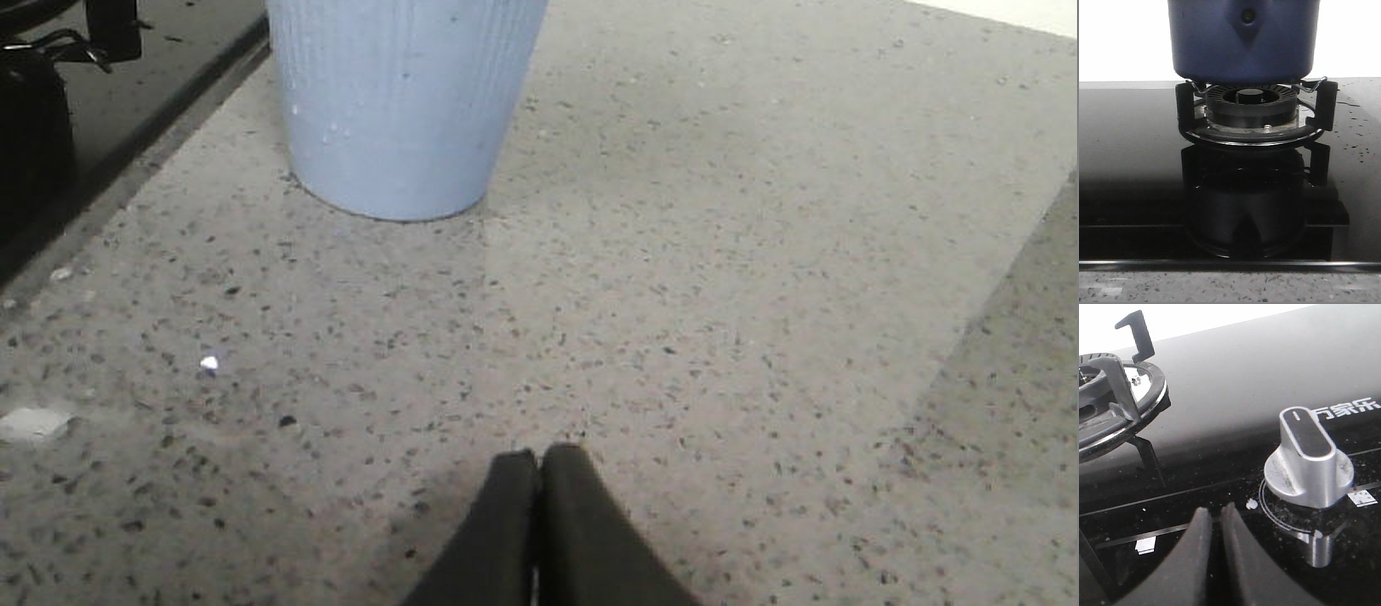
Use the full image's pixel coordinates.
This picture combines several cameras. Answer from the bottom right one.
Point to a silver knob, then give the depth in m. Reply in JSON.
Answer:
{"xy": [1309, 461], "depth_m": 0.133}

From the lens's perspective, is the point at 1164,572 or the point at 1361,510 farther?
the point at 1361,510

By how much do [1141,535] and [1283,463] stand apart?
8.2cm

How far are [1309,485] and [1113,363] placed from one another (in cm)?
15.6

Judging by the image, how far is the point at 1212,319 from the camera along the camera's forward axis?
21.40 inches

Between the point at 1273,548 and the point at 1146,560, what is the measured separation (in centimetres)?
5.9

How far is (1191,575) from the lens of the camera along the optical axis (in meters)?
0.071

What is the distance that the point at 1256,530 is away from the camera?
151 mm

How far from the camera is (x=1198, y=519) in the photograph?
100 millimetres

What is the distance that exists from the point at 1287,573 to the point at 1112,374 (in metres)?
0.176

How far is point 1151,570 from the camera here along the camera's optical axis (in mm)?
143

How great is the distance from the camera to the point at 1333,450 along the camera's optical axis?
0.133m

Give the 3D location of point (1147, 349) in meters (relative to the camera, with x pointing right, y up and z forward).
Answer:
(-0.093, 0.118, 0.342)

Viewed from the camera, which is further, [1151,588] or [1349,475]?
[1349,475]

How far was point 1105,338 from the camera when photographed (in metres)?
0.519

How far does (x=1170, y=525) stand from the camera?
6.46 inches

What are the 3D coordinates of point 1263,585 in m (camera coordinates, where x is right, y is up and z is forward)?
(0.007, -0.027, 0.067)

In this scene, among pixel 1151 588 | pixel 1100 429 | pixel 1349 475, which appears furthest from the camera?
pixel 1100 429
